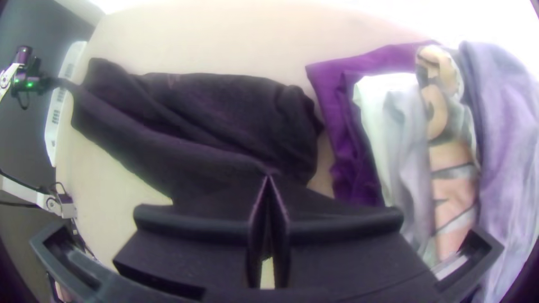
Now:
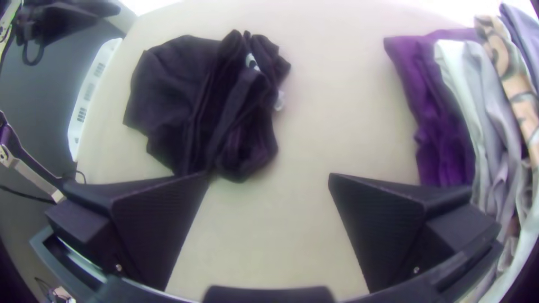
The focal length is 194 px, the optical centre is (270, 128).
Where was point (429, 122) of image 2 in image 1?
[343, 161]
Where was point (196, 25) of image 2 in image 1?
[146, 36]
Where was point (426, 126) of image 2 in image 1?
[340, 165]
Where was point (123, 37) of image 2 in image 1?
[87, 40]
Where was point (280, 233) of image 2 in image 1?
hidden
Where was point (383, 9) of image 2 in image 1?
[327, 19]
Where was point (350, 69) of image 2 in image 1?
hidden
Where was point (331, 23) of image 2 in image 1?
[264, 39]
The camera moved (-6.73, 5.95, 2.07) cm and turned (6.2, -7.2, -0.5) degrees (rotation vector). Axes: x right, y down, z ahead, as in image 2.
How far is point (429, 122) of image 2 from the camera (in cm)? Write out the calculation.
Same point in image 1: (343, 161)
Lens distortion: too large to triangulate
Depth by eye ≈ 14.6 cm
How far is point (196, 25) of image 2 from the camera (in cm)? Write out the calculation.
Same point in image 1: (146, 36)
Lens distortion: too large to triangulate
Depth by eye ≈ 36.3 cm
